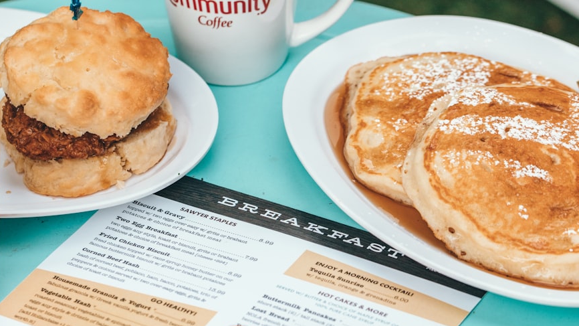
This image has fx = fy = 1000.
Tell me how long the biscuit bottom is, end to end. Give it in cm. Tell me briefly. around 9.2 cm
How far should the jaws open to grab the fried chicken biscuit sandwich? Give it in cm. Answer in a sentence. That'd be about 11.0 cm.
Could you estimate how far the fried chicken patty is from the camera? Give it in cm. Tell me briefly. Approximately 58.1 cm.
